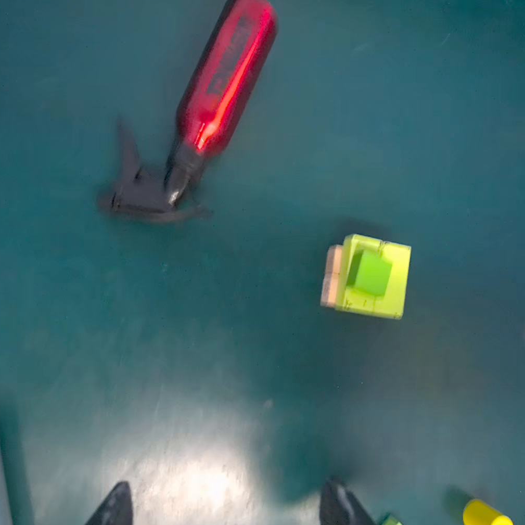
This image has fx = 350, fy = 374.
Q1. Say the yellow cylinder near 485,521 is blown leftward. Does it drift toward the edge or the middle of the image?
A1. the middle

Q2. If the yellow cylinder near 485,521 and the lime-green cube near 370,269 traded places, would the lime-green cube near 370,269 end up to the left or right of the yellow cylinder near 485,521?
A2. right

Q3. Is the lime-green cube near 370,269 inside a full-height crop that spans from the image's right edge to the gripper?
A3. yes

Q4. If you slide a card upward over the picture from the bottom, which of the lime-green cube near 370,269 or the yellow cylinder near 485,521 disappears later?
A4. the lime-green cube

